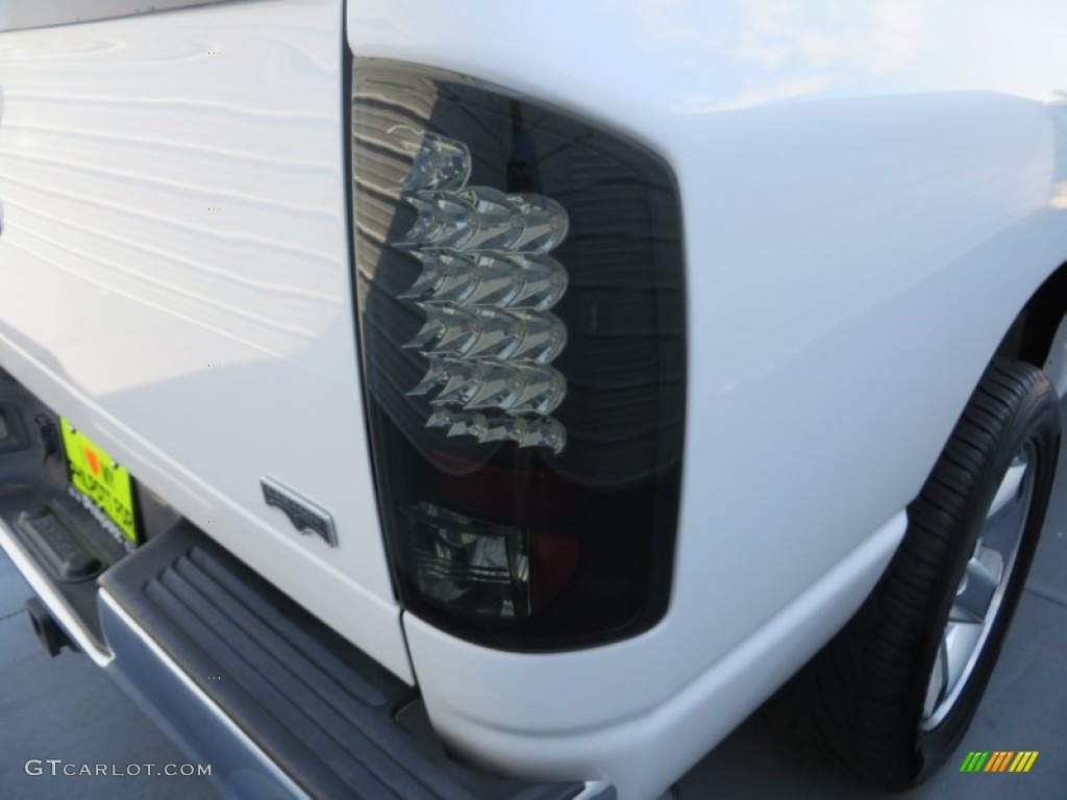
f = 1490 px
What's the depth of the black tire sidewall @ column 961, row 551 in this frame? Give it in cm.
Close to 205.1cm.
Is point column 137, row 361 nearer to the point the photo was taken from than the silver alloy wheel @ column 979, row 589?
Yes.
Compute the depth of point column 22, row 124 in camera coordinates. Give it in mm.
Around 1907mm.
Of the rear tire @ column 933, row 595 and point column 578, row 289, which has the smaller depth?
Point column 578, row 289, by the look of it.
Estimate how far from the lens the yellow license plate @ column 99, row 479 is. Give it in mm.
Estimated at 2188mm.
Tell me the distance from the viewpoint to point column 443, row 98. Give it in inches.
About 57.3in.
